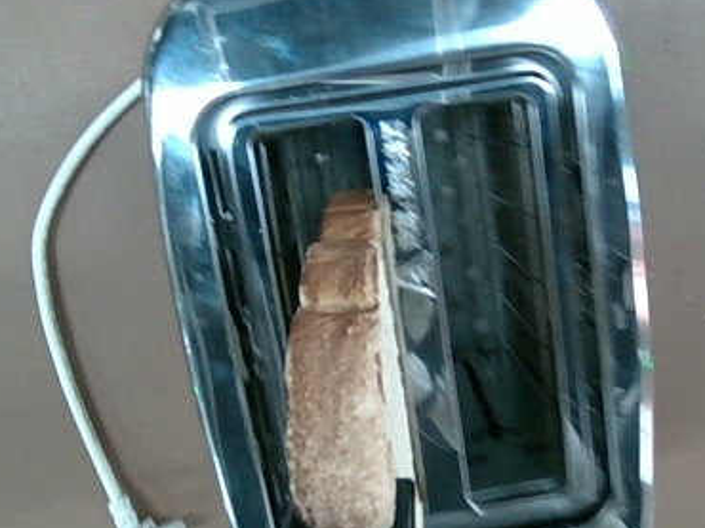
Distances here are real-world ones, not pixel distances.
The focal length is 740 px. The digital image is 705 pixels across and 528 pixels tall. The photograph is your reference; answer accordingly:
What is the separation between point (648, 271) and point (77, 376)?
33.7 cm

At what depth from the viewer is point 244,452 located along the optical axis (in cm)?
24.7

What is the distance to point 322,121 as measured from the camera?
227 millimetres

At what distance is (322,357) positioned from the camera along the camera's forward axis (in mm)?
144

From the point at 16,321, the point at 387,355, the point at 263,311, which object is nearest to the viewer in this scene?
the point at 387,355

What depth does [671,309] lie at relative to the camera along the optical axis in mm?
426

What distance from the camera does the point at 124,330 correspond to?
0.43m

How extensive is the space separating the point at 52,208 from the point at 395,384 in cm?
29.2

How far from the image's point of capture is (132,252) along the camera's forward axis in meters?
0.42

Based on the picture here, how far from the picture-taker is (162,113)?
22.6cm

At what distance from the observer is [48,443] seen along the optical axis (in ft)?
1.46

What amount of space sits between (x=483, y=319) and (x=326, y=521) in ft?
0.41

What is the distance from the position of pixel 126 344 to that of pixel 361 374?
12.63 inches

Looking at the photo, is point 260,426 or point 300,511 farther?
point 260,426

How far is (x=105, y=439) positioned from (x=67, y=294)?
89mm

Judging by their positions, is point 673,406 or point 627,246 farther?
point 673,406

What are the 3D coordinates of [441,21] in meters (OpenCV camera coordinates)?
(0.027, -0.072, 0.217)

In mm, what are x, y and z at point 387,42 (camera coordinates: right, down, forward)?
(11, -66, 218)

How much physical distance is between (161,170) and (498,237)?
0.360 ft

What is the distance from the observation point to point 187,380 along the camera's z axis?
0.44m

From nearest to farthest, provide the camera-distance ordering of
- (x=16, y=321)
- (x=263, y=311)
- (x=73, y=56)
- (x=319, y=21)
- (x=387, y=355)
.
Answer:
1. (x=387, y=355)
2. (x=319, y=21)
3. (x=263, y=311)
4. (x=73, y=56)
5. (x=16, y=321)

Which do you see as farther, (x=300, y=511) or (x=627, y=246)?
(x=627, y=246)

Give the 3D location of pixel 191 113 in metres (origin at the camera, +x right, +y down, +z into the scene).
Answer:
(-0.048, -0.046, 0.225)
